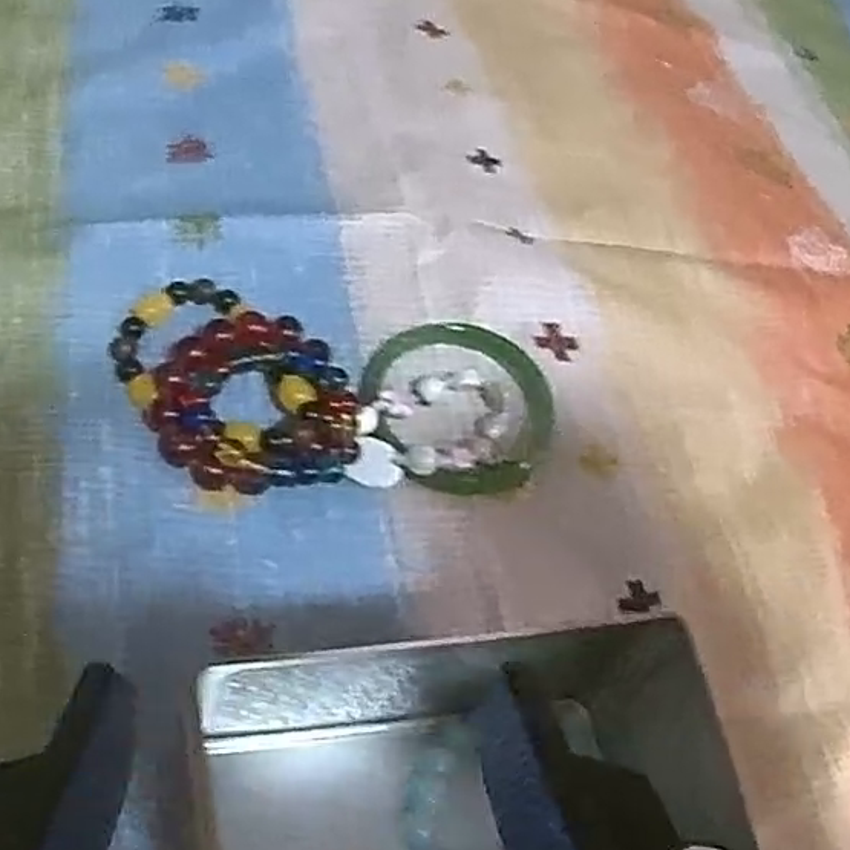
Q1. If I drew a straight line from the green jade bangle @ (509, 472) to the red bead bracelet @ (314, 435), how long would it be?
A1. 73 mm

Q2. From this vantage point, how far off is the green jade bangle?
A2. 339 mm

